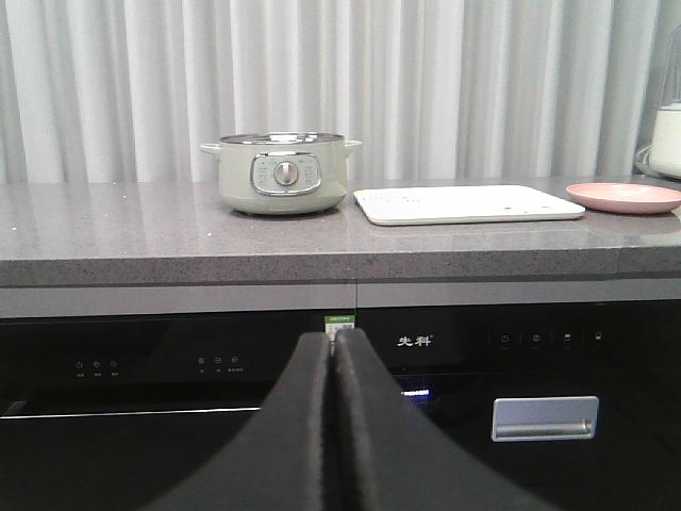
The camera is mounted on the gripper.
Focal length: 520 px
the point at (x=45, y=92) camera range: 131.0 centimeters
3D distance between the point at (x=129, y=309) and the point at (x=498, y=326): 53.7 centimeters
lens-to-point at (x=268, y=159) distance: 88.9 centimeters
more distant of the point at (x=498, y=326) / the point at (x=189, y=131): the point at (x=189, y=131)
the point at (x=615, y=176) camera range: 138.9 centimeters
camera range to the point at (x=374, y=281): 75.8 centimeters
